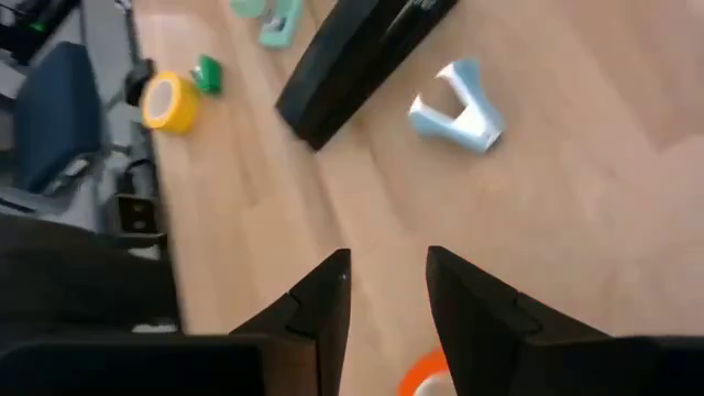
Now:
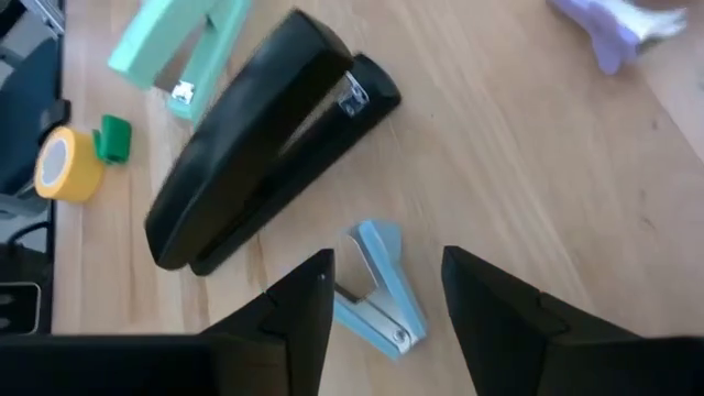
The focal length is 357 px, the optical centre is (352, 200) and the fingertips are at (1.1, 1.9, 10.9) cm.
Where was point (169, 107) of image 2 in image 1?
[260, 40]
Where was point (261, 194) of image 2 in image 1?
[360, 83]
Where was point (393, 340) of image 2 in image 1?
[481, 139]
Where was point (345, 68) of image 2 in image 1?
out of view
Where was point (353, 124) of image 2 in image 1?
[429, 15]
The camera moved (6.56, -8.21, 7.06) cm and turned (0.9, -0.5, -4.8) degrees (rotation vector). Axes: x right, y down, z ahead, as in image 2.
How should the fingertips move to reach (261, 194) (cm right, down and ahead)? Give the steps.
Same point in image 1: (360, 83)
Lens distortion: small
With the camera's turn undone = (360, 83) rotated by (-0.9, 0.5, 4.8) degrees = (373, 90)
Disparity in x = 373 - 261 = 112 px
Pixels from centre = 373 - 352 = 21 px
Depth = (focal length * move right - pixels from centre * move ahead) / disparity = (357 * 6.56 - 21 * 7.06) / 112 = (2341.92 - 148.26) / 112 = 2193.66 / 112 = 19.6 cm
Right of the camera = (x - centre x) * depth / focal length = (261 - 352) * 19.6 / 357 = -5.0 cm
Down from the camera = (y - centre y) * depth / focal length = (194 - 200) * 19.6 / 357 = -0.3 cm
From the fingertips = (right, down, depth) - fingertips = (-5.0, -0.3, 19.6) - (1.1, 1.9, 10.9) = (-6.1, -2.2, 8.7) cm
Between the fingers? no
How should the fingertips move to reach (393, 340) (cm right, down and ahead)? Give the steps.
Same point in image 1: (481, 139)
Lens distortion: small
With the camera's turn undone = (481, 139) rotated by (-0.9, 0.5, 4.8) degrees = (489, 156)
Disparity in y = 156 - 340 = -184 px
Pixels from centre = 156 - 200 = -44 px
Depth = (focal length * move down - pixels from centre * move ahead) / disparity = (357 * (-8.21) - (-44) * 7.06) / (-184) = (-2930.97 - (-310.64)) / (-184) = -2620.33 / (-184) = 14.2 cm
Right of the camera = (x - centre x) * depth / focal length = (393 - 352) * 14.2 / 357 = 1.6 cm
Down from the camera = (y - centre y) * depth / focal length = (340 - 200) * 14.2 / 357 = 5.6 cm
From the fingertips = (right, down, depth) - fingertips = (1.6, 5.6, 14.2) - (1.1, 1.9, 10.9) = (0.5, 3.7, 3.3) cm
Between the fingers? no
